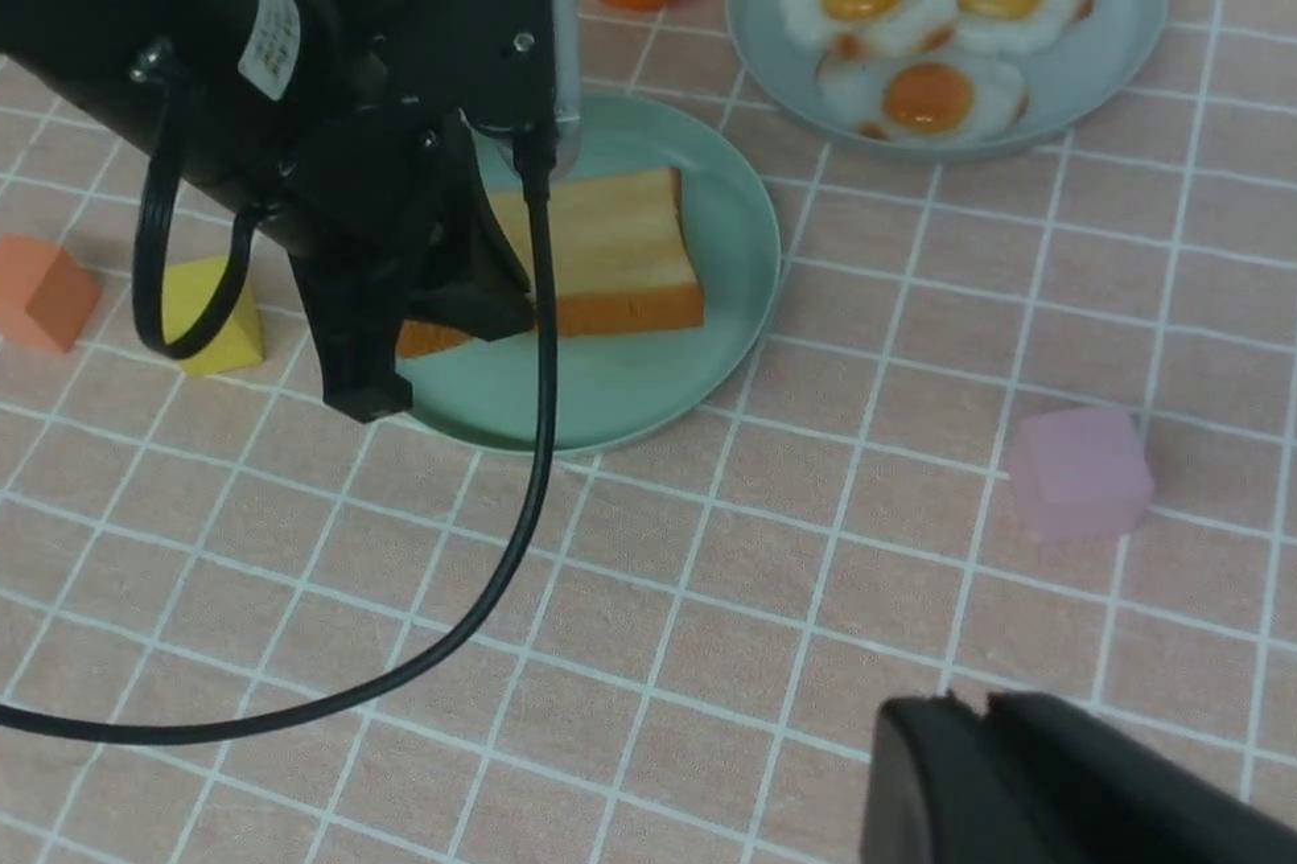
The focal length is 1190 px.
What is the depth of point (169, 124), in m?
0.292
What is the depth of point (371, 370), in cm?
35.1
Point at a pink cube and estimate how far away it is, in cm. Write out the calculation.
Position in the image: (1075, 453)
Endpoints: (1071, 409), (1089, 536)
Size in the image = sqrt((1089 - 1071)^2 + (536 - 409)^2) = 128 px
True size: about 4.5 cm
Distance from the camera = focal length * true size / size in the image = 1190 * 4.5 / 128 = 41.8 cm
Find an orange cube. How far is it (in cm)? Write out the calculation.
Position in the image: (36, 288)
Endpoints: (9, 340), (59, 247)
Size in the image = sqrt((59 - 9)^2 + (340 - 247)^2) = 106 px
True size: about 4.9 cm
Distance from the camera = focal length * true size / size in the image = 1190 * 4.9 / 106 = 55.0 cm
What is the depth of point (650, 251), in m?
0.466
